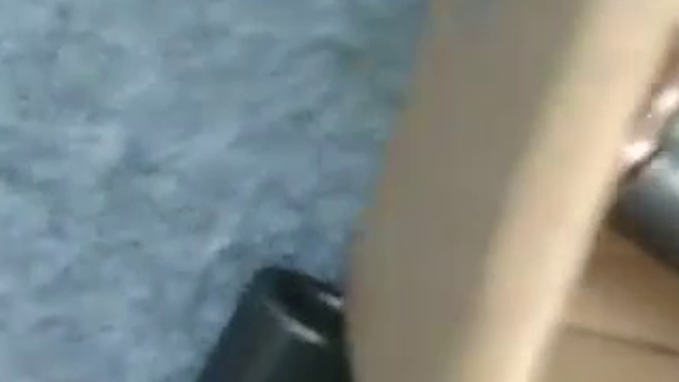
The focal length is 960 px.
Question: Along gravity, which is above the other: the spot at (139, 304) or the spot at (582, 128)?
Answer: The spot at (582, 128).

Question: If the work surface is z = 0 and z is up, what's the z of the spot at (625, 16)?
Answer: Approximately 2.1 inches.

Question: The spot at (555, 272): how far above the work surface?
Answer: Approximately 2.1 inches.

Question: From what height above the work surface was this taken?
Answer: Approximately 4.1 inches.

